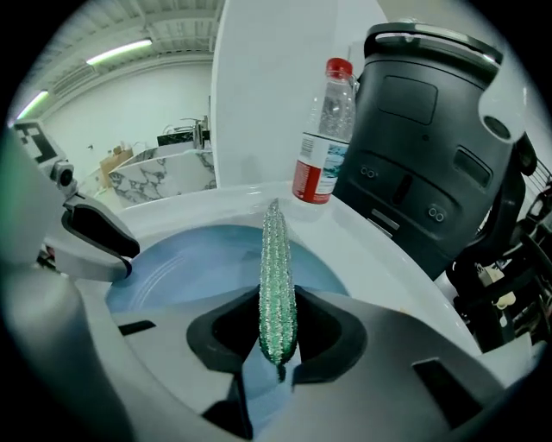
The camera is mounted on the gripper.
What's the camera depth reading for the thin green scrubber at (279, 277)?
Answer:
~83 millimetres
Tell me the distance from the viewpoint to the plate at (199, 258).
Answer:
~145 millimetres
Is it the case that point (358, 297) is closer to the camera than point (370, 205)? (yes/no)
Answer:
Yes
What distance is point (354, 154) from the camera at?
Answer:
~372 millimetres
Next: point (216, 227) or point (205, 123), which is closer to the camera?
Answer:
Point (216, 227)
From the camera, how far is point (305, 153)?
Answer:
~153 millimetres
